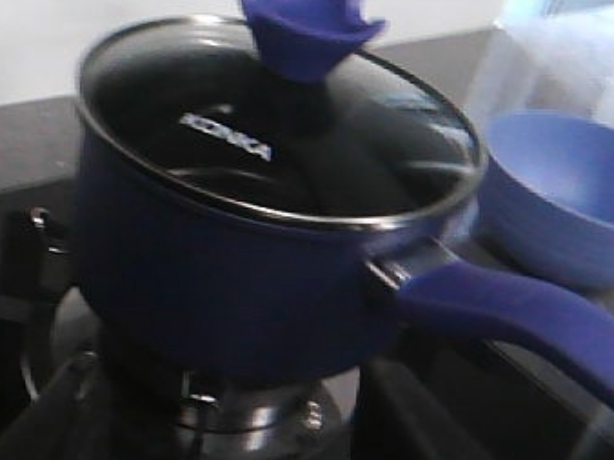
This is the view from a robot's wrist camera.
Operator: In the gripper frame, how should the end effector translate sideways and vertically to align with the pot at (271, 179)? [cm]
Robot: right 1.4 cm, then down 3.8 cm
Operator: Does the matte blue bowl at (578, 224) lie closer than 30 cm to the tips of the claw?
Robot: no
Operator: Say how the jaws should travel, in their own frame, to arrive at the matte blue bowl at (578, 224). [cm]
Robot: right 20.2 cm, then down 14.1 cm, then forward 37.6 cm
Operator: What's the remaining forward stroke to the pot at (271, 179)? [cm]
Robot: approximately 18.5 cm
